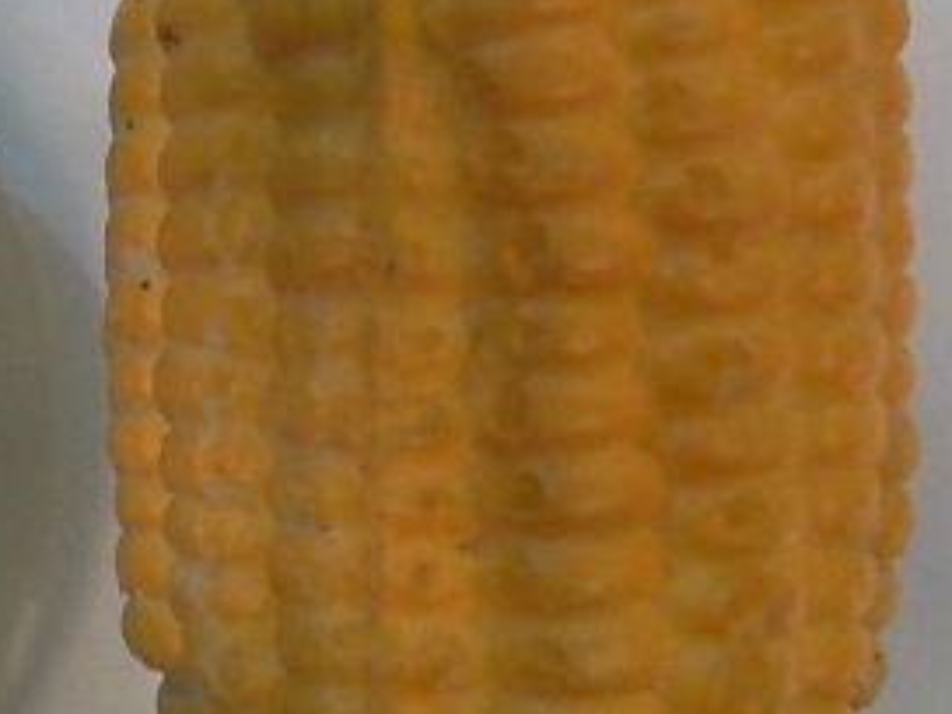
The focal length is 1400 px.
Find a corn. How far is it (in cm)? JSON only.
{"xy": [516, 302], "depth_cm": 6.5}
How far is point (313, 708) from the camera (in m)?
0.068
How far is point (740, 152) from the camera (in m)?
0.067
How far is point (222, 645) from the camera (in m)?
0.072
